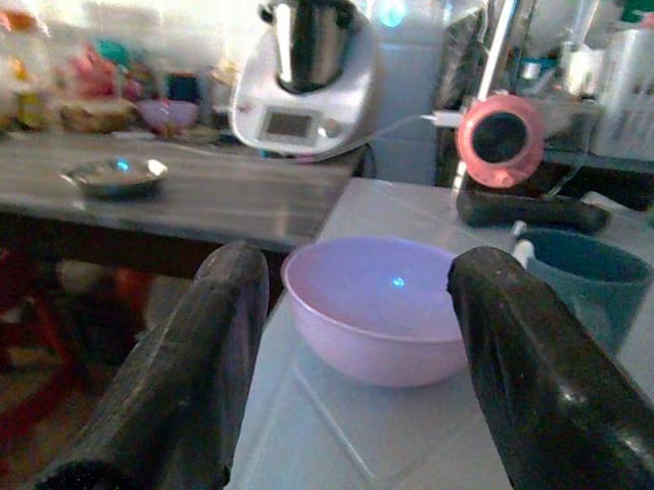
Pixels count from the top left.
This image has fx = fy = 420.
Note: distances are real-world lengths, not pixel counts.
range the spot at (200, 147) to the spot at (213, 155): 3.1 in
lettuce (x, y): Not in frame
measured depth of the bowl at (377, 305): 12.2 in
